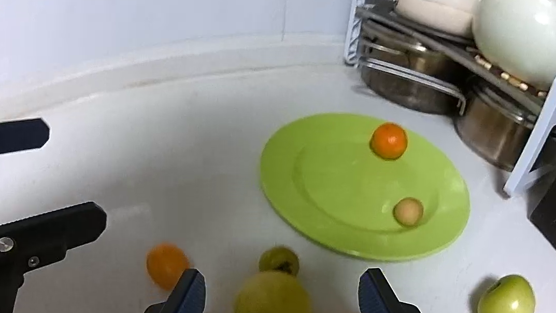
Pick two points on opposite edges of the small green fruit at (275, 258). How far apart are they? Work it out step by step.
Real size ≈ 2.8 cm
Edges: (260, 257), (299, 262)
Size in the image = √((299 − 260)² + (262 − 257)²) = 39 px
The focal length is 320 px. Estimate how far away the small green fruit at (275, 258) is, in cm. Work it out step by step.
Depth = focal length × real size ÷ size in the image = 320 × 2.8 ÷ 39 = 23.0 cm
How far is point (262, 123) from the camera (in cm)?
40.2
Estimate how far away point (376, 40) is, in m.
0.45
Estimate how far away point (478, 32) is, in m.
0.30
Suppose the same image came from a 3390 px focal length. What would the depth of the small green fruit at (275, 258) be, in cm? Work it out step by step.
Depth = focal length × real size ÷ size in the image = 3390 × 2.8 ÷ 39 = 243.4 cm
